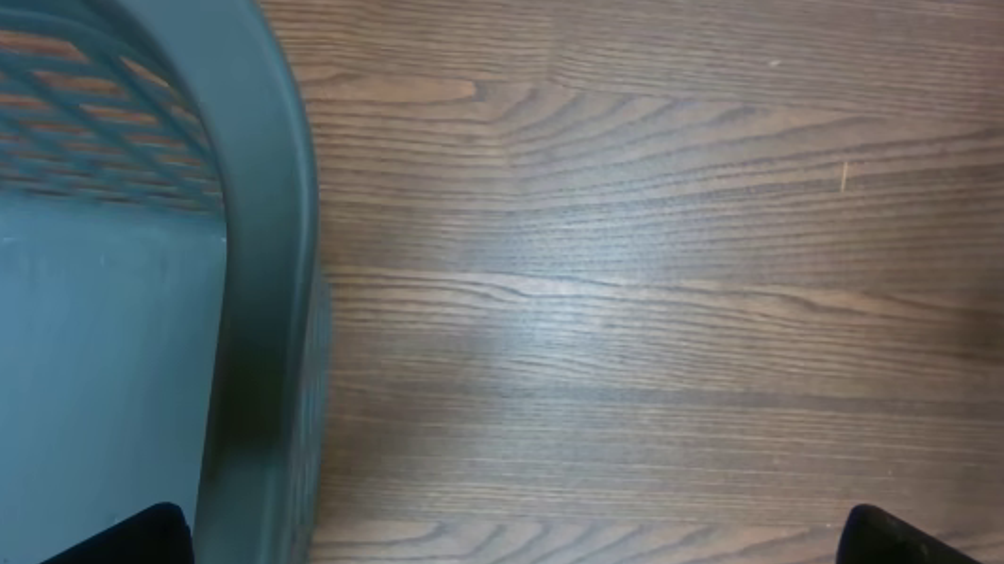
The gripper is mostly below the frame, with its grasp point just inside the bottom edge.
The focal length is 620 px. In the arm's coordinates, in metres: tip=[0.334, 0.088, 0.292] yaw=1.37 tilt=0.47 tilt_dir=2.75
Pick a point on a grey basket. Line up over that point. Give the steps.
Grey basket: at (114, 295)
Where the gripper would land: (457, 374)
Offset right in the picture ≈ -0.204 m
Offset up in the picture ≈ 0.046 m
Picture right, in the arm's axes = (cos(yaw), sin(yaw)) = (cos(1.37), sin(1.37)) = (0.199, 0.980)
Picture up, in the arm's axes = (-sin(yaw), cos(yaw)) = (-0.980, 0.199)
Move = offset right × picture right + offset up × picture up = -0.204 × (0.199, 0.980) + 0.046 × (-0.980, 0.199) = (-0.086, -0.191) m
Target = tip + move = (0.334, 0.088) + (-0.086, -0.191) = (0.248, -0.103) m
Length of the move = √((-0.086)² + (-0.191)²) = 0.209 m
Already lined up (within 0.02 m)? 0.209 ≥ 0.02, so no
